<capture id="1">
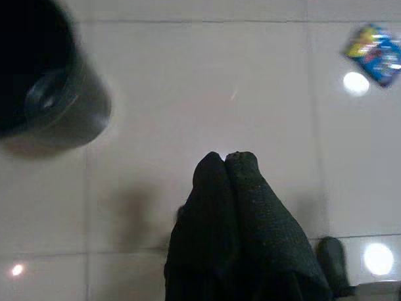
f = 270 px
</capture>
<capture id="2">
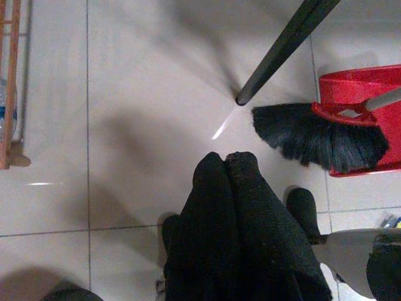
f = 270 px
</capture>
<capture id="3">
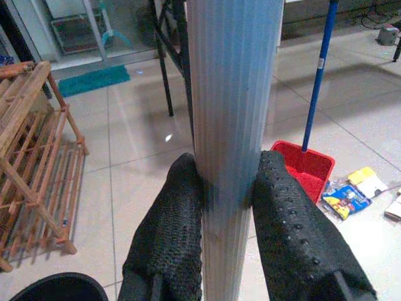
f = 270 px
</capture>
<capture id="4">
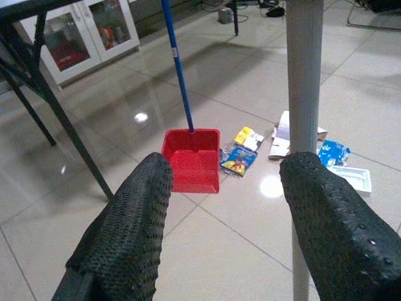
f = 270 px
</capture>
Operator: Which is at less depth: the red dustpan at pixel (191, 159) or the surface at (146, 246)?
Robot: surface at (146, 246)
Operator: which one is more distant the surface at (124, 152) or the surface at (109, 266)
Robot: surface at (124, 152)
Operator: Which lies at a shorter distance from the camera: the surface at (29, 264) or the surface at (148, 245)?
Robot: surface at (148, 245)
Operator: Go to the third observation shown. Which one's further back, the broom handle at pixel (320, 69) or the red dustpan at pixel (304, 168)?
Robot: red dustpan
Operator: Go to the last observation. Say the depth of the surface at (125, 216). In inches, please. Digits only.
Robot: 2.5
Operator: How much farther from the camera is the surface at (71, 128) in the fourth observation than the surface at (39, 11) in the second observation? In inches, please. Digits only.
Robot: 8.7
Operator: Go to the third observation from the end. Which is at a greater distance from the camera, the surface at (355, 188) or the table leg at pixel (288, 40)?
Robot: surface at (355, 188)
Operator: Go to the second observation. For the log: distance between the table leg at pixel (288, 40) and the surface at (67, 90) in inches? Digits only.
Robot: 19.4
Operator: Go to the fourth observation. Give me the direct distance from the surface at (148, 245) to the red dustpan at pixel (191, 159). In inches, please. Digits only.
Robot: 43.5
